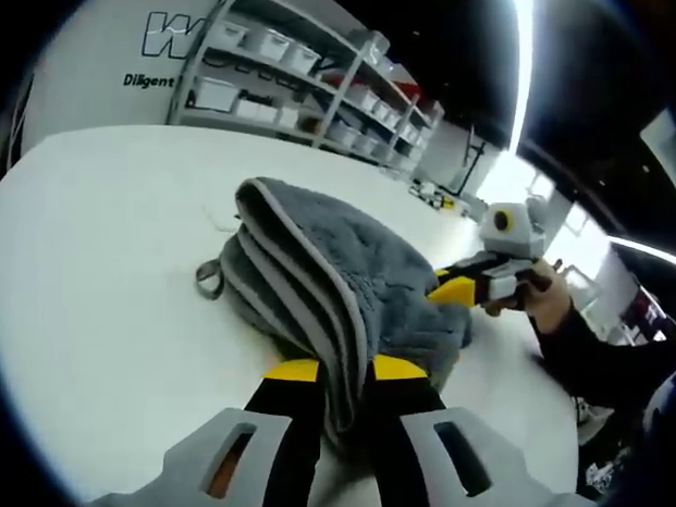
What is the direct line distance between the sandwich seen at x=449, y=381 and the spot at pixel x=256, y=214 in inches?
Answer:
Sandwich not found.
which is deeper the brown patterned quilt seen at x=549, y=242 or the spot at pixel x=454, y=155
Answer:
Not in frame.
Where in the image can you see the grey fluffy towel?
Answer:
x=348, y=267
